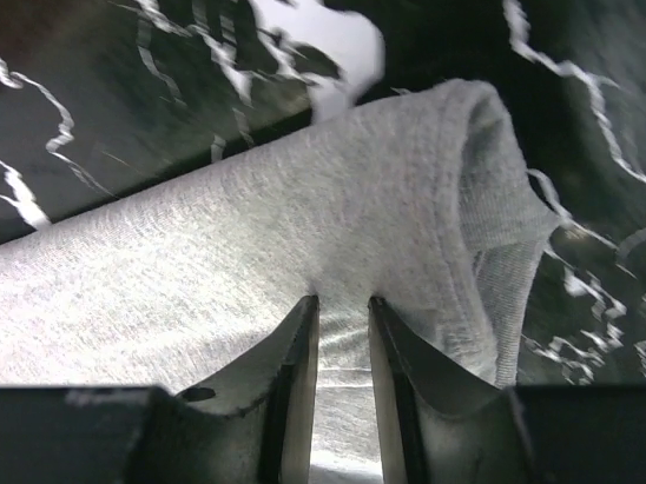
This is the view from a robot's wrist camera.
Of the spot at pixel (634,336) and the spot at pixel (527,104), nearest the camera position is the spot at pixel (527,104).
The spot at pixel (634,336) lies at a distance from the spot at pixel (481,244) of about 2.2 in.
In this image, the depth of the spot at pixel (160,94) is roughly 5.2 in.
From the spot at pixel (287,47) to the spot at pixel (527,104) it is 2.3 in.
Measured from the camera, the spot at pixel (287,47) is 4.5 in away.
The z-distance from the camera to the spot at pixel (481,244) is 4.9 in.
